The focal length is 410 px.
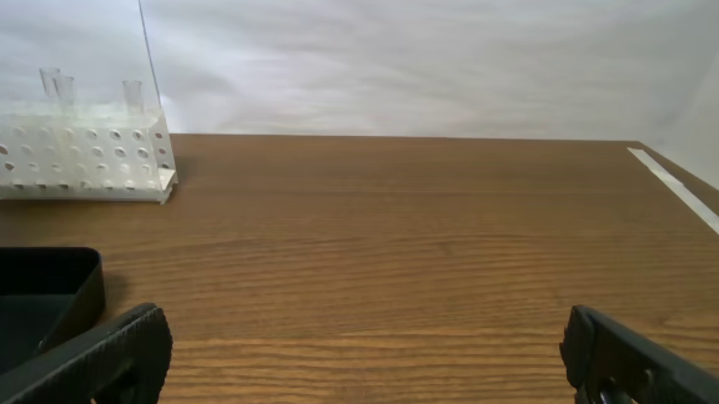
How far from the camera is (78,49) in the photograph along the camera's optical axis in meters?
0.53

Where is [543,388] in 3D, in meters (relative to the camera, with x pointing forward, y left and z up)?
(0.281, -0.128, -0.130)

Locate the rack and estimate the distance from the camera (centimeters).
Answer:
(75,160), 42.3 centimeters

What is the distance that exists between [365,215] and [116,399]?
373mm

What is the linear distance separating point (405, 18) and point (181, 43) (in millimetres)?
299

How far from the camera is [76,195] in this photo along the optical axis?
442mm

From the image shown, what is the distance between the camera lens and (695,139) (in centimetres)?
64.4

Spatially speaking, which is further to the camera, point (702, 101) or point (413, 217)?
point (702, 101)

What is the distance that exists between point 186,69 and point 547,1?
0.50 metres

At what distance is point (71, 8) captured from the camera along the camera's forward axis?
1.666 ft

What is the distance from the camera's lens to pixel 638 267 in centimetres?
40.0

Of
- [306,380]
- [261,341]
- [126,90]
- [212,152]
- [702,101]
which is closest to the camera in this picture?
[306,380]

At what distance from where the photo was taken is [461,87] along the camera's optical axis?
0.61m

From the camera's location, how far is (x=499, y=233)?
1.431 ft

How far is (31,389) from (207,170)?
1.574 feet

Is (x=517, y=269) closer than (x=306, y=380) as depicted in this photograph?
No

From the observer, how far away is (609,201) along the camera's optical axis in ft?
1.68

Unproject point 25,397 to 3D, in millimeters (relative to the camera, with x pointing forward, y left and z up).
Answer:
(62, 51, -30)
